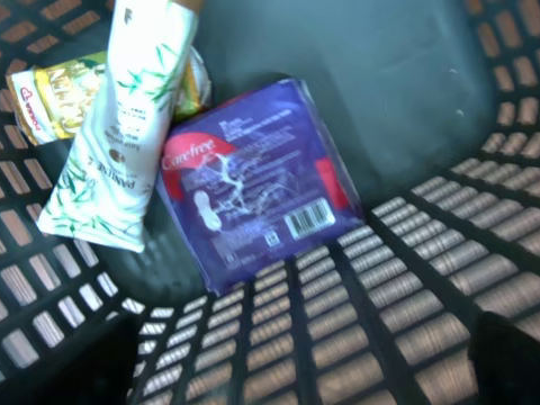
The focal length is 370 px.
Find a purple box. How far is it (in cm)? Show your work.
Pixel: (257, 190)
Edges: (175, 221), (333, 145)
Apparent span = sqrt((333 - 175)^2 + (221 - 145)^2) = 175 px
Real span: about 12.8 cm
Depth = focal length * real span / apparent span = 370 * 12.8 / 175 = 27.1 cm
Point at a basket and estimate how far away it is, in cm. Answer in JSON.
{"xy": [486, 100], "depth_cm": 30.3}
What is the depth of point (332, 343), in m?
0.168
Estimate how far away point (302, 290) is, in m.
0.230
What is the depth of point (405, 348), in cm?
14.4
